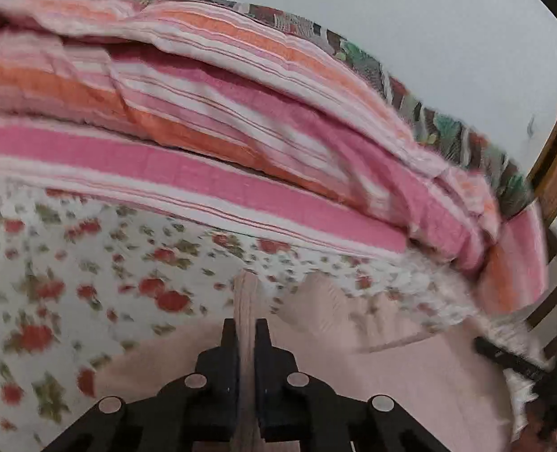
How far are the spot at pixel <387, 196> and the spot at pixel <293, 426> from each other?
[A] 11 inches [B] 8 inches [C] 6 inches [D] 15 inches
D

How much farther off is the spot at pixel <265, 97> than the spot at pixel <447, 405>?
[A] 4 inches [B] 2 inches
A

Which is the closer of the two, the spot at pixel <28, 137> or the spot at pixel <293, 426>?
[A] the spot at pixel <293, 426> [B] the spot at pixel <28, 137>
A

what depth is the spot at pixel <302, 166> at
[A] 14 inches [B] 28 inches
A

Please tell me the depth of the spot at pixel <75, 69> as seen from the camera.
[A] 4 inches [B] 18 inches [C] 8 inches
C

